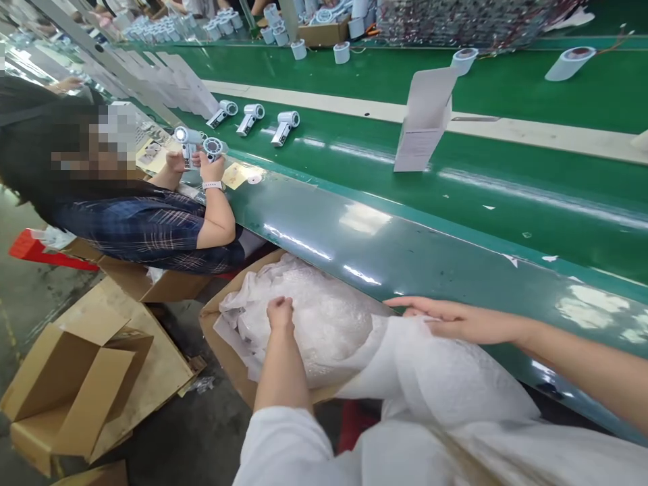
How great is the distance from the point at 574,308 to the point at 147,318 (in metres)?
2.00

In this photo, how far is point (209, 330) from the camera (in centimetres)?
64.5

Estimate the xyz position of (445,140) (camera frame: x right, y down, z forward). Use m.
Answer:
(0.314, -0.358, 0.625)

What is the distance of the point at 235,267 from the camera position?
871mm

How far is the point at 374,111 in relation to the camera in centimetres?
70.2

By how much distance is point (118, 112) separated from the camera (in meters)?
0.76

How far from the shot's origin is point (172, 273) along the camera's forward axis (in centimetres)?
109.7

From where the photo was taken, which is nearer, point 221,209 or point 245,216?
point 221,209

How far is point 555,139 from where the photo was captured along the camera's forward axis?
1.900ft

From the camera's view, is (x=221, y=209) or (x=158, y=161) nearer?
(x=221, y=209)

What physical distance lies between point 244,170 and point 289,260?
0.44m

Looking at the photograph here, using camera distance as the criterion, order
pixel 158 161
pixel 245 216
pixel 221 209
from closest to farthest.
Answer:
1. pixel 221 209
2. pixel 245 216
3. pixel 158 161

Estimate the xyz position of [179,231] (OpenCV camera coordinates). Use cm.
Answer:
(-37.5, -4.1, 49.9)

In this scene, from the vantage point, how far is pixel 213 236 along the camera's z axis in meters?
0.57

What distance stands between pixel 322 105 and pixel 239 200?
53.8 cm

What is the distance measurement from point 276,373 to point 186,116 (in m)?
1.35

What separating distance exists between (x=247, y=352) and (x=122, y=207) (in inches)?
27.42

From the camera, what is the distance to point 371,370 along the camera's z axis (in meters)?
0.31

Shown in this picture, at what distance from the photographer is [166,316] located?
1.42 meters

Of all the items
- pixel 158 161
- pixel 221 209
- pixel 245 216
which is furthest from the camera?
pixel 158 161

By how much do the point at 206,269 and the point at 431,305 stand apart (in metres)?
0.73

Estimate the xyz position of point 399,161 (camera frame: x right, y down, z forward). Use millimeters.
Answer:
(181, -268, 565)
